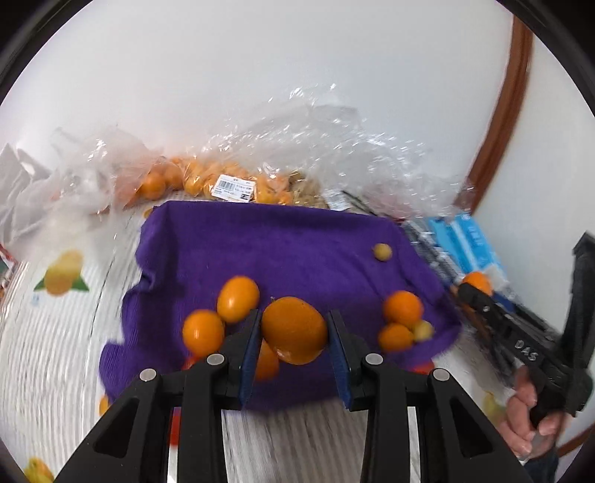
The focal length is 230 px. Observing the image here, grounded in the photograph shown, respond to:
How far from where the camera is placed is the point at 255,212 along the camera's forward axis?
0.270m

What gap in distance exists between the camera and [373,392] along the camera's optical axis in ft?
0.211

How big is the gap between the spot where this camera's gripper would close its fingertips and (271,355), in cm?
3.9

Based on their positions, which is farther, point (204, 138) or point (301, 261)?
point (204, 138)

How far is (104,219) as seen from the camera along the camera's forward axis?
0.732ft

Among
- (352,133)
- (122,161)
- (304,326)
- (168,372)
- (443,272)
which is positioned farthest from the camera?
(352,133)

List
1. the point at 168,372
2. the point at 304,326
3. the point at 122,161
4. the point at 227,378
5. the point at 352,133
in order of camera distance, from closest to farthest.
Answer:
the point at 227,378 → the point at 304,326 → the point at 168,372 → the point at 122,161 → the point at 352,133

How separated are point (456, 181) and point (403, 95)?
313 mm

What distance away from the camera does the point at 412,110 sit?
364mm

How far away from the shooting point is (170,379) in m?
0.068

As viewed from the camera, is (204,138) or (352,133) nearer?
(204,138)

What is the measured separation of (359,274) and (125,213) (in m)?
0.321

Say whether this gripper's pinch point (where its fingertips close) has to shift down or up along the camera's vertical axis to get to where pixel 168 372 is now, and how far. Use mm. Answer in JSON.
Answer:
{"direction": "down", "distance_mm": 43}

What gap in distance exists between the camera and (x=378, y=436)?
0.142ft

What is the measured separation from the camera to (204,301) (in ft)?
0.636

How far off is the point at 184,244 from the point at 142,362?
0.147m

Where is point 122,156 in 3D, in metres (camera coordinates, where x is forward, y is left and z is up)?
(0.189, 0.197, 0.117)

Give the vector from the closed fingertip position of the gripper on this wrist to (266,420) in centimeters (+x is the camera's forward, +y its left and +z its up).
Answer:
(0.8, 2.0, -8.6)

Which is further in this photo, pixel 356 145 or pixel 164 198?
pixel 356 145

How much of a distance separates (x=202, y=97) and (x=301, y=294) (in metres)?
0.343

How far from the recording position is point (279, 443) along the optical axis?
12.6 cm

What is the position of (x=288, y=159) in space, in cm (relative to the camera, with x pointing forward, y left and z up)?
(35.0, 0.9, 16.2)

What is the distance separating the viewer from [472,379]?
19.4cm

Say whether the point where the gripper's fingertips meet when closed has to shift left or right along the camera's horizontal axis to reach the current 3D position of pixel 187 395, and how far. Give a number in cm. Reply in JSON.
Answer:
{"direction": "left", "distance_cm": 3.3}

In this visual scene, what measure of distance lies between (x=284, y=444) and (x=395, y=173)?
47.4cm

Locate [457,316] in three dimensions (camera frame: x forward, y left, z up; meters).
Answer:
(0.219, -0.199, -0.071)

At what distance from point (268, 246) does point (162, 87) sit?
12.80 inches
